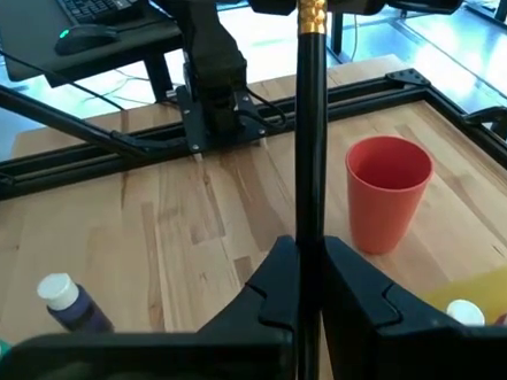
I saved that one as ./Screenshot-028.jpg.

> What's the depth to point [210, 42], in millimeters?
509 mm from the camera.
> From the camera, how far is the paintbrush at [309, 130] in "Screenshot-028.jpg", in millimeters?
93 mm.
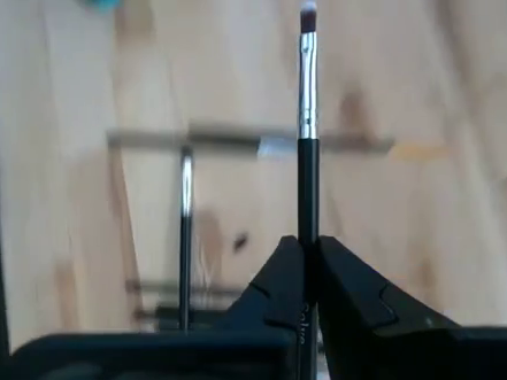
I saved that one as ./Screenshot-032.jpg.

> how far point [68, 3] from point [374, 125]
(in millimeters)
Estimated: 240 mm.
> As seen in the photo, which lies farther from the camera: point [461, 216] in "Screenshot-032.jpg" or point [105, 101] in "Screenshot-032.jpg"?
point [105, 101] in "Screenshot-032.jpg"
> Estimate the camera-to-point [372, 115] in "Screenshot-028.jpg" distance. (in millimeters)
The depth is 640 mm.
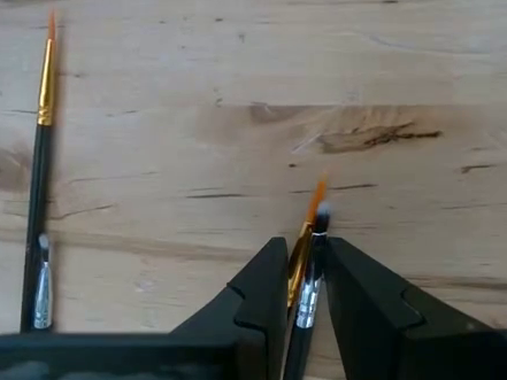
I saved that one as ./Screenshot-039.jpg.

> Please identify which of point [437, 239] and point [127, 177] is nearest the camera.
Point [437, 239] is closest.
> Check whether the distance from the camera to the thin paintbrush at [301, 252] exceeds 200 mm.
no
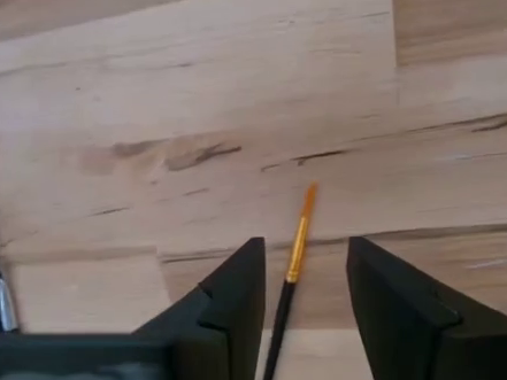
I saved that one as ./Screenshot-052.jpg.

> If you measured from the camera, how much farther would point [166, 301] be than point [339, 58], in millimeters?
Estimated 55 mm.
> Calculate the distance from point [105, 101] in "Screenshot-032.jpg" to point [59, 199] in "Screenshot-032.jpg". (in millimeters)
My estimate is 74 mm.
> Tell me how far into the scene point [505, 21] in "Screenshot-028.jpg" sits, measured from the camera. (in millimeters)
About 2850 mm.
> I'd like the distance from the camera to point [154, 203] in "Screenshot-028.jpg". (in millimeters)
Point [154, 203] in "Screenshot-028.jpg" sits about 539 mm away.
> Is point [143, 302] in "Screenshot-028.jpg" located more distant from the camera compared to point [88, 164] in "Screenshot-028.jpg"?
no
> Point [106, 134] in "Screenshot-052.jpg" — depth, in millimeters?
143 mm.
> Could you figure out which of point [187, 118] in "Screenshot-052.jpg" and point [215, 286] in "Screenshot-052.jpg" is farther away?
Point [187, 118] in "Screenshot-052.jpg".
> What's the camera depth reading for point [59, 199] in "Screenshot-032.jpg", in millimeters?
260 mm from the camera.
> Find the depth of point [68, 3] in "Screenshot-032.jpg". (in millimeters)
It's roughly 282 mm from the lens.
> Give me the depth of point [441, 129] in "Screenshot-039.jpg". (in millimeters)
88 mm, roughly.
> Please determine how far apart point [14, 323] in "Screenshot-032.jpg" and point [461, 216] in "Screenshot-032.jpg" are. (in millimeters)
approx 291 mm
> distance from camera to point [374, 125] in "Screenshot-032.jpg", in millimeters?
227 mm.
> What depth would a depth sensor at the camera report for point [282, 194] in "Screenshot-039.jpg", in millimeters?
106 mm or so.
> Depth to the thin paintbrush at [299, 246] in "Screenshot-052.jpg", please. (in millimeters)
Estimated at 140 mm.
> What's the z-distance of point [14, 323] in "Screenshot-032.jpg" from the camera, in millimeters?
It's about 254 mm away.
